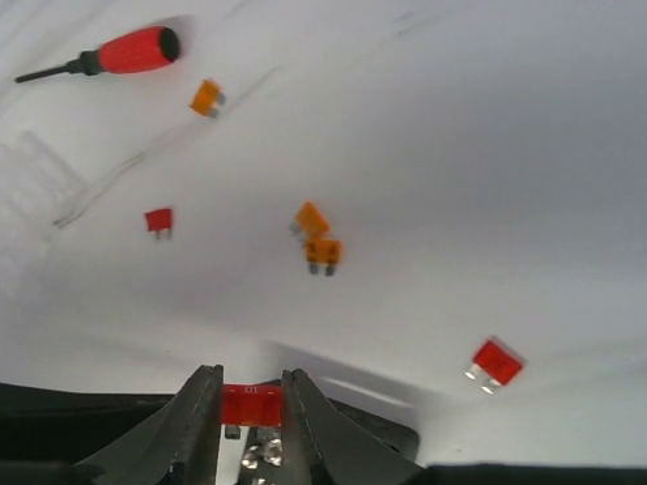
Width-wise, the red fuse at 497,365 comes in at 0.7 inches.
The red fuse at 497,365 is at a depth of 9.1 inches.
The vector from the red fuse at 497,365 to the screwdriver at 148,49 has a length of 10.3 inches.
